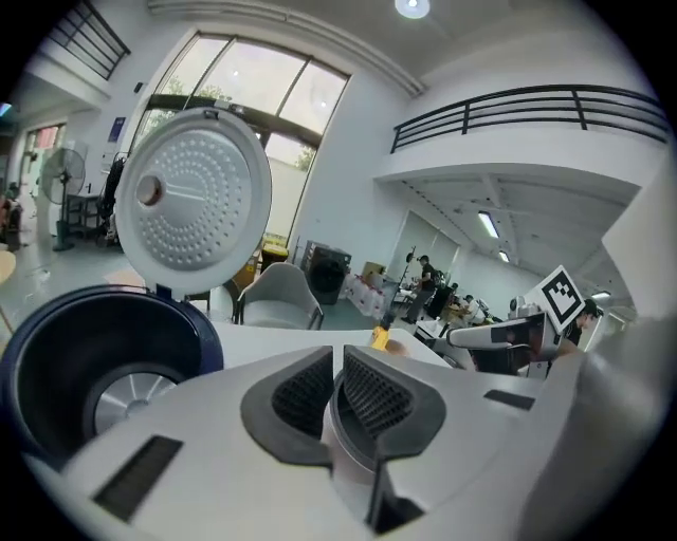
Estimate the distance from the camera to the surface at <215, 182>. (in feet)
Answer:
Around 0.6 ft.
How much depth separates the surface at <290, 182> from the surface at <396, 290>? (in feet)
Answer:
Around 3.0 ft.
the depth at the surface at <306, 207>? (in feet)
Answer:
Around 9.5 ft.
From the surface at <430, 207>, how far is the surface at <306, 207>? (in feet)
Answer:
Around 11.7 ft.
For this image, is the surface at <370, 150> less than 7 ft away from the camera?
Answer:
No.
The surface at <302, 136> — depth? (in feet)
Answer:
Around 8.5 ft.
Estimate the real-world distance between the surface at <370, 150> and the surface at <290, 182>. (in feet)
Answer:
Around 6.0 ft.
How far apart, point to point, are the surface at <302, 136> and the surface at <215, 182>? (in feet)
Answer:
Around 11.5 ft.
